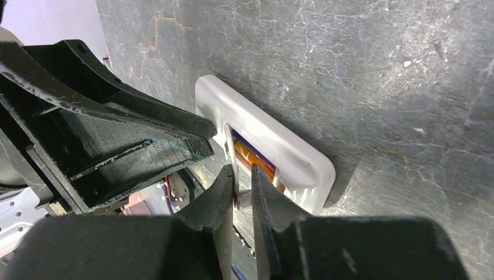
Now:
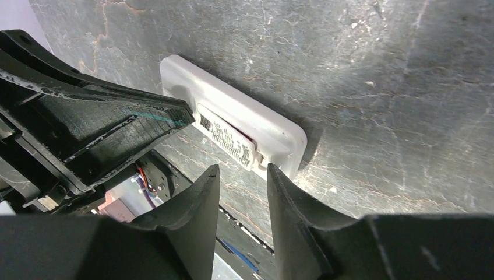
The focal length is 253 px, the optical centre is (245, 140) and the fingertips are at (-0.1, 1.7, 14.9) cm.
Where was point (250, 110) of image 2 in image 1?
[279, 136]
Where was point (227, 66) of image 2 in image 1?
[262, 90]
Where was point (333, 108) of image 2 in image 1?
[371, 151]
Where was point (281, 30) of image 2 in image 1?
[323, 59]
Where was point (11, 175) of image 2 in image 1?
[30, 176]
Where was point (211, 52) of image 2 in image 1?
[248, 74]
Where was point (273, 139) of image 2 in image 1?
[297, 169]
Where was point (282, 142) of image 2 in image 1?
[306, 174]
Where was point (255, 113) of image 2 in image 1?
[283, 140]
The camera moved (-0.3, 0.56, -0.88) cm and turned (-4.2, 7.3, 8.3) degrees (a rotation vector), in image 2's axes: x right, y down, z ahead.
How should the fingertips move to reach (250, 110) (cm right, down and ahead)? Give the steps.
In image 1: (279, 136)
Lens distortion: small
With the camera's turn undone = (279, 136) rotated by (4.2, -7.3, -8.3) degrees = (244, 115)
Shift in x = 244 − 250 = -6 px, too small to triangulate
Depth by eye ≈ 15.2 cm
Right of the camera = (x − centre x) × depth / focal length = (250 − 245) × 15.2 / 253 = 0.3 cm
Down from the camera = (y − centre y) × depth / focal length = (110 − 140) × 15.2 / 253 = -1.8 cm
From the fingertips = (right, down, depth) − fingertips = (0.3, -1.8, 15.2) − (-0.1, 1.7, 14.9) = (0.4, -3.5, 0.3) cm
Between the fingers? no
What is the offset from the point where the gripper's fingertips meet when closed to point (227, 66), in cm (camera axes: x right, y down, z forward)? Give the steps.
In image 1: (262, 90)
Lens distortion: small
With the camera's turn undone = (262, 90) rotated by (4.2, -7.3, -8.3) degrees = (221, 71)
Shift in x = 221 − 227 = -6 px, too small to triangulate
Depth by eye ≈ 16.9 cm
Right of the camera = (x − centre x) × depth / focal length = (227 − 245) × 16.9 / 253 = -1.2 cm
Down from the camera = (y − centre y) × depth / focal length = (66 − 140) × 16.9 / 253 = -4.9 cm
From the fingertips = (right, down, depth) − fingertips = (-1.2, -4.9, 16.9) − (-0.1, 1.7, 14.9) = (-1.1, -6.6, 2.0) cm
Between the fingers? no
